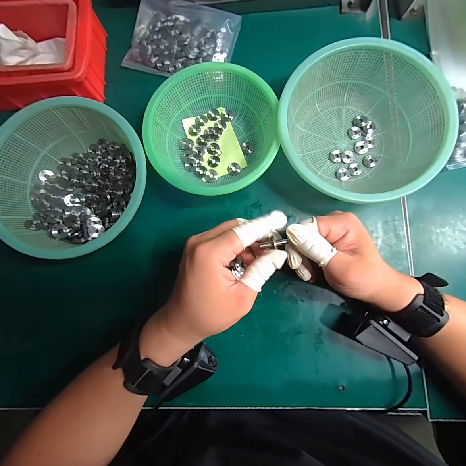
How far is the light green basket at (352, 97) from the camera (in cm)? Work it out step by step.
Opposite edges: (278, 120), (458, 120)
Actual size ≈ 22.4 cm
Apparent size = 458 − 278 = 180 px
Focal length ≈ 230 px
Depth = focal length × actual size / apparent size = 230 × 22.4 / 180 = 28.6 cm
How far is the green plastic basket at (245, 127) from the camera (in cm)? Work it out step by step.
Opposite edges: (141, 130), (277, 130)
Actual size ≈ 17.3 cm
Apparent size = 277 − 141 = 136 px
Depth = focal length × actual size / apparent size = 230 × 17.3 / 136 = 29.3 cm
